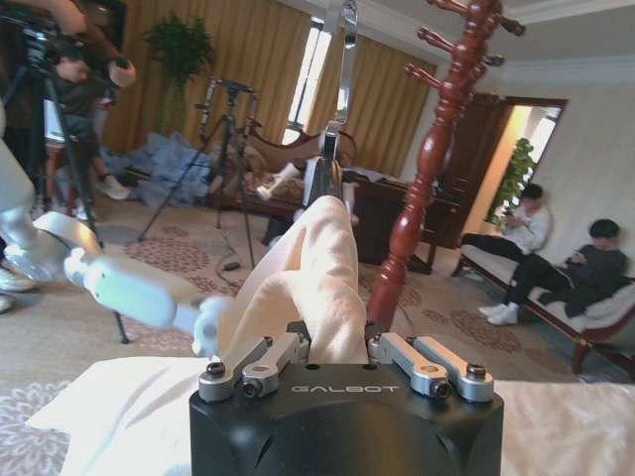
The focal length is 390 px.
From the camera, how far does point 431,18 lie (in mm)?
4061

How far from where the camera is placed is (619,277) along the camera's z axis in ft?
10.365

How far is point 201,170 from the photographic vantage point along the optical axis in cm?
378.4

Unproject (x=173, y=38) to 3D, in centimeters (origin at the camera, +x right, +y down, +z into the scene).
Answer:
(-138.1, -201.0, 381.7)

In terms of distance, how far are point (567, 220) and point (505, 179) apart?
1.551 m

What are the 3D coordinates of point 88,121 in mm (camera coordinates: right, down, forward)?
(-1561, -833, 2687)

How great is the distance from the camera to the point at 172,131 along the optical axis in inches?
168.52

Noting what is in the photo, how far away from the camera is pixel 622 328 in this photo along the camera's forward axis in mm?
2624

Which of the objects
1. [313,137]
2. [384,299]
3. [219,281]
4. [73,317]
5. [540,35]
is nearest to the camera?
[384,299]

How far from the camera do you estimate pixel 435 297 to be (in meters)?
3.464

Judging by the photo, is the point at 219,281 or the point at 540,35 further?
the point at 540,35

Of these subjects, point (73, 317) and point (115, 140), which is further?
point (115, 140)

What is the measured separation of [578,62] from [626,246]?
2.036 meters

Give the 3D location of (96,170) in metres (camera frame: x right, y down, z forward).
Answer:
(-1.578, -0.516, 2.821)

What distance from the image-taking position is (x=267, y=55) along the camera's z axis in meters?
4.508

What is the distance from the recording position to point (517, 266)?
336.6cm

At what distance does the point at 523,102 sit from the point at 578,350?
312.5 centimetres

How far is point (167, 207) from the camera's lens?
3.565m

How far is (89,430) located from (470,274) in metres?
4.265

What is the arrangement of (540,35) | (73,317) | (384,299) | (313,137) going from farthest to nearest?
(313,137) > (540,35) > (73,317) > (384,299)

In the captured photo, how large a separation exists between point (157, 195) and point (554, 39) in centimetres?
400.7

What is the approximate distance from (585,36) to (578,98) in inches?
30.76
